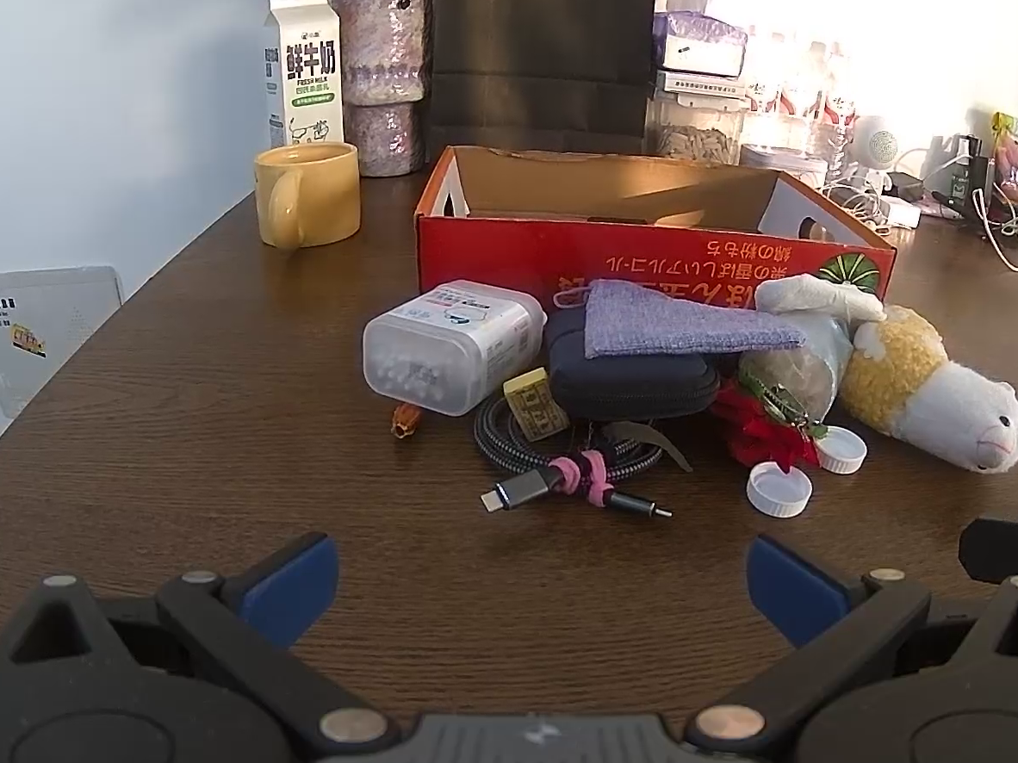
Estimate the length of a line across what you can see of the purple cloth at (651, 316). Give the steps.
Actual span ≈ 9.0 cm
Edge pixels: (585, 319), (764, 313)
Span in pixels = √((764 − 585)² + (319 − 313)²) = 179 px
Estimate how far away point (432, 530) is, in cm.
25.8
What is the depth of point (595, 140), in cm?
73.0
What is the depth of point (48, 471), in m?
0.261
